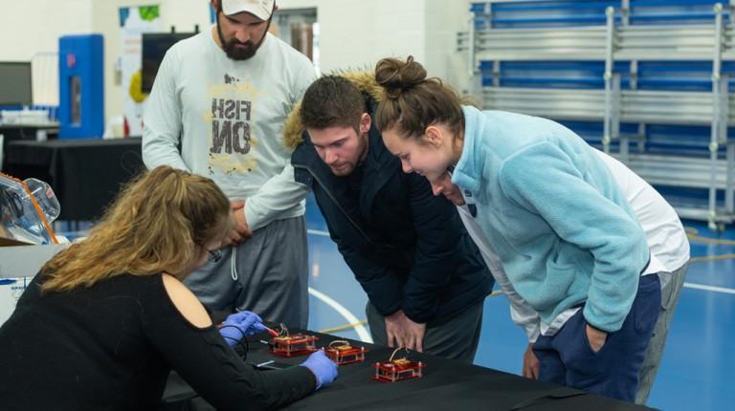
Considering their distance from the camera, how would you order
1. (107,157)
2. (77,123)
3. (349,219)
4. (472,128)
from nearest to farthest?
(472,128)
(349,219)
(107,157)
(77,123)

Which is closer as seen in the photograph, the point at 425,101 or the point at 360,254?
the point at 425,101

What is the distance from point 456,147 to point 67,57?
1133 cm

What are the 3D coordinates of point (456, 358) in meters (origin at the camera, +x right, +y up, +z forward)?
(0.25, -0.43, 2.74)

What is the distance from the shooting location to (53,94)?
13273 mm

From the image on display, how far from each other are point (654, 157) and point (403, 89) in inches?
253

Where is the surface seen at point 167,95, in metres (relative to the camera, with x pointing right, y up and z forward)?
(-0.62, 0.34, 3.03)

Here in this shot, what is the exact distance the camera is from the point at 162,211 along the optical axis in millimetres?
1883

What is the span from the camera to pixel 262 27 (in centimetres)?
293

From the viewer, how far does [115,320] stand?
1802 millimetres

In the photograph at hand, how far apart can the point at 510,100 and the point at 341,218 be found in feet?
21.3

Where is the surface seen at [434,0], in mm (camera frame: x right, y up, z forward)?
(620, 1887, 8984)

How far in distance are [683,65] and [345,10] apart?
11.1 feet

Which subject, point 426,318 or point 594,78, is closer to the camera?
point 426,318

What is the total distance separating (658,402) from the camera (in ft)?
12.3

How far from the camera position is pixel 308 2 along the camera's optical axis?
33.3ft

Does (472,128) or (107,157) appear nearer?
(472,128)

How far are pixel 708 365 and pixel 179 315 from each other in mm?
3076

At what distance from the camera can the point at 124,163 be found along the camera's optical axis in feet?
24.8

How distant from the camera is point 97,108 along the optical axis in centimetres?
1240

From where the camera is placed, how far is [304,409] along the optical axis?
75.6 inches

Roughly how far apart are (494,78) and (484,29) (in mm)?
466

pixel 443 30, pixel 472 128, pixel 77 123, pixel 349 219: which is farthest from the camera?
pixel 77 123
